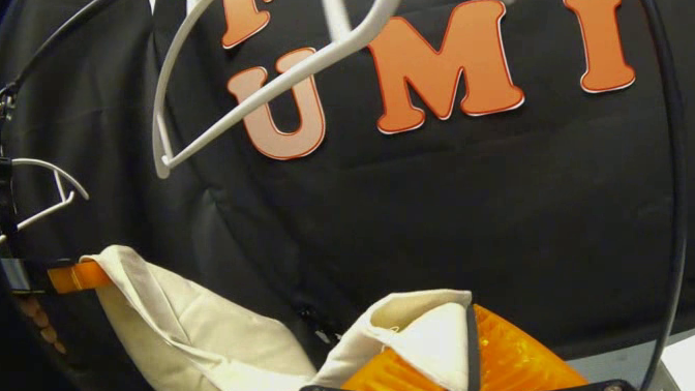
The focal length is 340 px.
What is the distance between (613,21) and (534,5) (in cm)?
21.3

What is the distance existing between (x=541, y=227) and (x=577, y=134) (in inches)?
11.59

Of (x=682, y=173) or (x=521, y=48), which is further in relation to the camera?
(x=521, y=48)

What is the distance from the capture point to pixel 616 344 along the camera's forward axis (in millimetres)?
798

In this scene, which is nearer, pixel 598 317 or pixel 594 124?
pixel 594 124

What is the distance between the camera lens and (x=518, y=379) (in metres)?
0.078

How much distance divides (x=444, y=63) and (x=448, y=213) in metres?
0.438

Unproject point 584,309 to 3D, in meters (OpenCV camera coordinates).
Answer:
(0.698, 0.450, 0.791)

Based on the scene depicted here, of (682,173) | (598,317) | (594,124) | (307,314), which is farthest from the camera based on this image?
(307,314)

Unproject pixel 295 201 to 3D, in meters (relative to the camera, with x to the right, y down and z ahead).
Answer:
(-0.164, 0.022, 1.021)

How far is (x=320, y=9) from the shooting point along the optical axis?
0.779 m

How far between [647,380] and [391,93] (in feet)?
3.006

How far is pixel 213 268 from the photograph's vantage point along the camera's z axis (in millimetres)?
1030

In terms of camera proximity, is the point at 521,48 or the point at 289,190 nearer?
the point at 521,48

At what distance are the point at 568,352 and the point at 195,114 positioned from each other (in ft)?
5.123

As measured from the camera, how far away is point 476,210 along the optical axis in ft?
2.644

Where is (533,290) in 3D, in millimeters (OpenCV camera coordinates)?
(516, 338, 828)

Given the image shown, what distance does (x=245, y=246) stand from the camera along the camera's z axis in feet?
3.496

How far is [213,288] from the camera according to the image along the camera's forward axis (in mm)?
1032

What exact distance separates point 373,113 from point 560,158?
1.615 ft

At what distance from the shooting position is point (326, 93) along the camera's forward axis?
2.802ft

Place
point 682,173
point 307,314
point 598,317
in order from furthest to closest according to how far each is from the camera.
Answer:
1. point 307,314
2. point 598,317
3. point 682,173

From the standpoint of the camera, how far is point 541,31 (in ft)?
1.907
